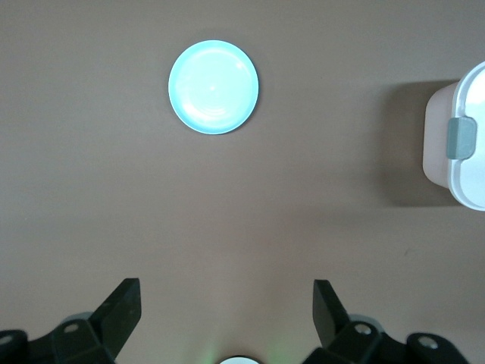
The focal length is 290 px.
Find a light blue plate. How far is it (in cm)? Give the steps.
Pixel: (213, 81)
Edges: (213, 40), (213, 133)
Span in pixels = 133 − 40 = 93 px
True span ≈ 18.5 cm
Distance from the camera = focal length × true span ÷ span in pixels = 290 × 18.5 ÷ 93 = 57.7 cm
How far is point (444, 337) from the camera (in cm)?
67.6
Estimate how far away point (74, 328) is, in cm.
10.4
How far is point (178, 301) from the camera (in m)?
0.701
